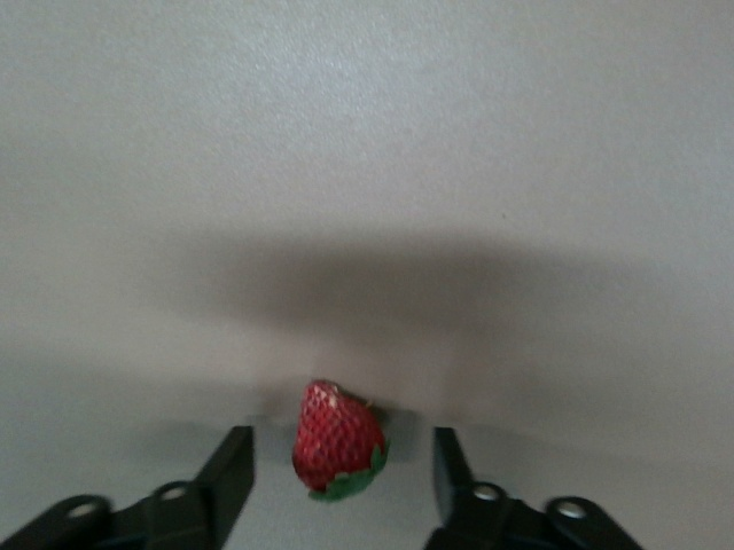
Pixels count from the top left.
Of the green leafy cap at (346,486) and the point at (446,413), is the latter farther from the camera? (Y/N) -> Y
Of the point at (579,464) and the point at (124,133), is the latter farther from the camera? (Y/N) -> N
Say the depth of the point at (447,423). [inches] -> 6.3 inches
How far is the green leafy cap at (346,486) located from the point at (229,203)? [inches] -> 3.8 inches
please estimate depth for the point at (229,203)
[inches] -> 5.7 inches
